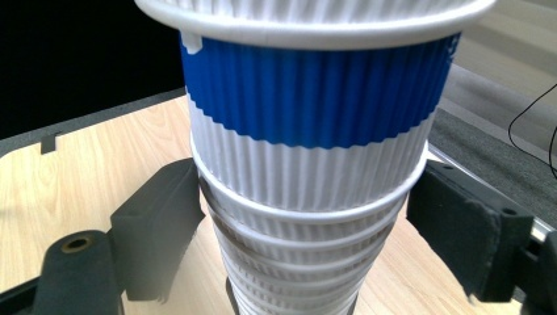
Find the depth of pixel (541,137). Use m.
1.30
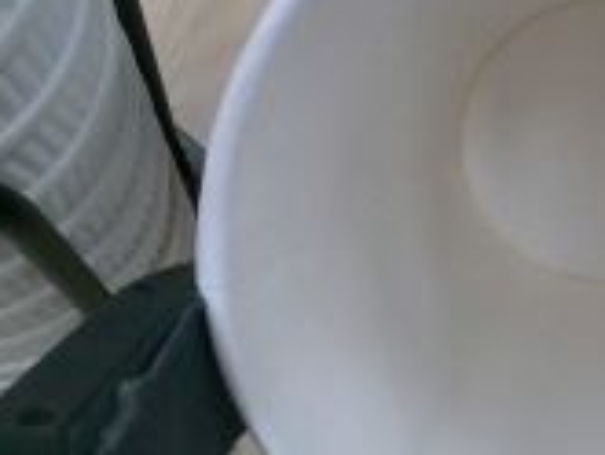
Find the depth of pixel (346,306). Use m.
0.10
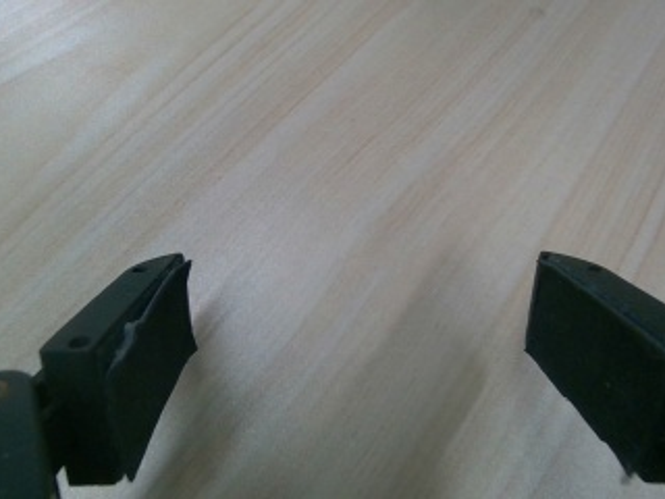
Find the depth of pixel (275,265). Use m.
0.12
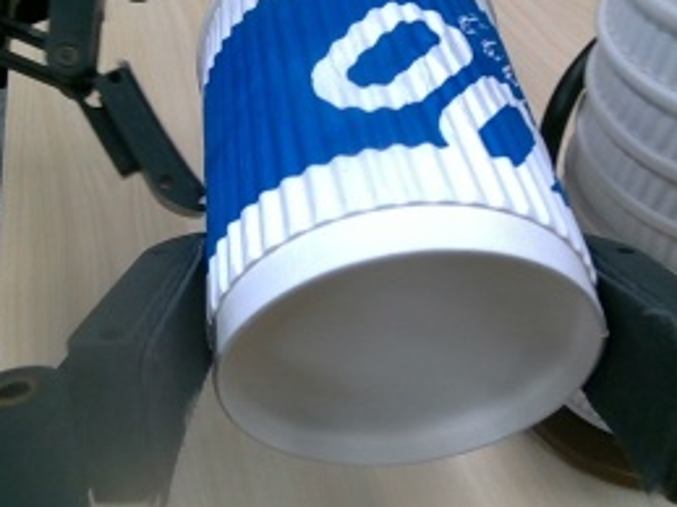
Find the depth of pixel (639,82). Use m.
0.11
